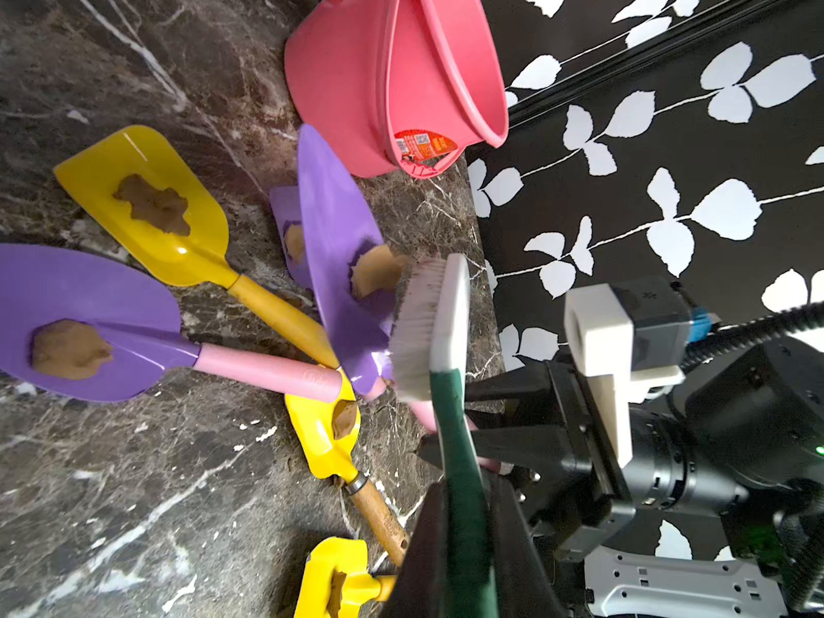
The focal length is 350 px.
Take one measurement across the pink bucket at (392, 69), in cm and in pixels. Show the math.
True size ≈ 24.5 cm
Edges: (289, 89), (503, 89)
Apparent size = 503 - 289 = 214 px
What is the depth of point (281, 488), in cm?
27.0
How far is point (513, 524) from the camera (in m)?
0.076
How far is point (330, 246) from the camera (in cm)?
12.9
